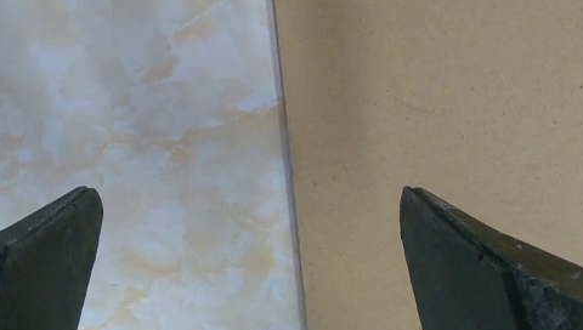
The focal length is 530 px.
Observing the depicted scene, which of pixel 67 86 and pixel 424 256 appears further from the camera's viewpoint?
pixel 67 86

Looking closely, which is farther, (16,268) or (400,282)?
(400,282)

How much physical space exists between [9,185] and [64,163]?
24 millimetres

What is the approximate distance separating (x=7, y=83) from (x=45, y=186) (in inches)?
1.66

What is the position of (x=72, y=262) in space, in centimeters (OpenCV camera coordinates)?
(-5.3, 2.3, 12.3)

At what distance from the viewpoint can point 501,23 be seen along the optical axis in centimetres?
19.3

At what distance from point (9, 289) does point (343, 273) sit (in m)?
0.15

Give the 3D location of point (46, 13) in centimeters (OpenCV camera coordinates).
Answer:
(-8.7, -5.4, 17.7)

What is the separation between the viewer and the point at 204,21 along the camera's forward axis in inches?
7.20

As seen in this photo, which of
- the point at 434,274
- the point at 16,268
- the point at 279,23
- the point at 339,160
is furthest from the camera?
the point at 339,160

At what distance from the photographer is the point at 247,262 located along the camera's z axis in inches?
8.57

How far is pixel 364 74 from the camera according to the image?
0.20 meters

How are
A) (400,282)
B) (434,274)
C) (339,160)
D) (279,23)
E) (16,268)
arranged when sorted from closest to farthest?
(16,268), (434,274), (279,23), (339,160), (400,282)

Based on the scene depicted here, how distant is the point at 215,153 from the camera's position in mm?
200

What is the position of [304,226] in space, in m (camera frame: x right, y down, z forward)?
(0.005, 0.024, 0.213)

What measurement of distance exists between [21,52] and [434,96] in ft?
0.50

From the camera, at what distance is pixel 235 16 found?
7.23 inches

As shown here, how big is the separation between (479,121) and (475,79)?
0.02 meters

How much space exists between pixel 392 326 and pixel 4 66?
7.45 inches

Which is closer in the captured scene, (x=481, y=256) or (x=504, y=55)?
(x=481, y=256)

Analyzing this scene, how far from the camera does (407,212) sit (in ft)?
0.49

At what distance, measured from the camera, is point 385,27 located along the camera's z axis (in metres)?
0.19

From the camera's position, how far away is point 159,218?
20.8 cm
